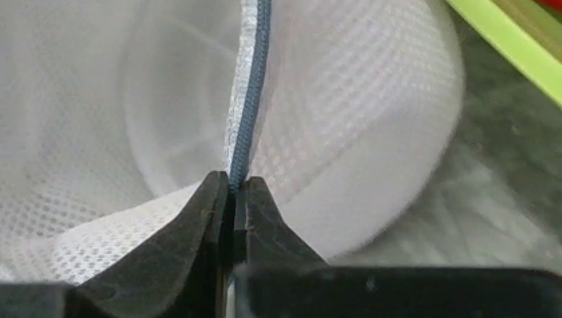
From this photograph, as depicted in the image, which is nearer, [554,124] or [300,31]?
[300,31]

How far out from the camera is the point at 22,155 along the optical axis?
7.45 inches

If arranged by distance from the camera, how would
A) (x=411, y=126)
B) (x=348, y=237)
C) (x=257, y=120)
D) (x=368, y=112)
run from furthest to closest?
(x=348, y=237) > (x=411, y=126) > (x=368, y=112) > (x=257, y=120)

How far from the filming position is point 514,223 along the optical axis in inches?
9.10

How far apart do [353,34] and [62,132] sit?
11.4 centimetres

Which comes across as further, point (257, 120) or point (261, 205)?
point (257, 120)

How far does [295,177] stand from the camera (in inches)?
5.96

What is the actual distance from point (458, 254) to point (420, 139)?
0.219 ft

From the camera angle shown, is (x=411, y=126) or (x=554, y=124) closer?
(x=411, y=126)

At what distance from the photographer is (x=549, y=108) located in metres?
0.227

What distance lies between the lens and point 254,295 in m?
0.034

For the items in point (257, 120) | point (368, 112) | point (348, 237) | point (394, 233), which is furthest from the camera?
point (394, 233)

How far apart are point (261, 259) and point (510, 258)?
17.2 cm

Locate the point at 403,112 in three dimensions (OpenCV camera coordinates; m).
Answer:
(0.037, -0.014, 0.175)

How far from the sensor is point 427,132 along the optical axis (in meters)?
0.197

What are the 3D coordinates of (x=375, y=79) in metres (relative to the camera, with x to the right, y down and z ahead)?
(0.026, -0.022, 0.160)

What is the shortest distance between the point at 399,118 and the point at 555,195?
89mm

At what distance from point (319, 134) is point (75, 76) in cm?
10.9

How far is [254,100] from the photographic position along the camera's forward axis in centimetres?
13.4

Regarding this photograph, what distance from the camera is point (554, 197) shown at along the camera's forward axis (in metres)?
0.226

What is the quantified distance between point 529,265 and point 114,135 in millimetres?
169

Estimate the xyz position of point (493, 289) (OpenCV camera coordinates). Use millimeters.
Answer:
(12, 7, 34)

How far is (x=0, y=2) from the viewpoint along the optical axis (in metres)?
0.186
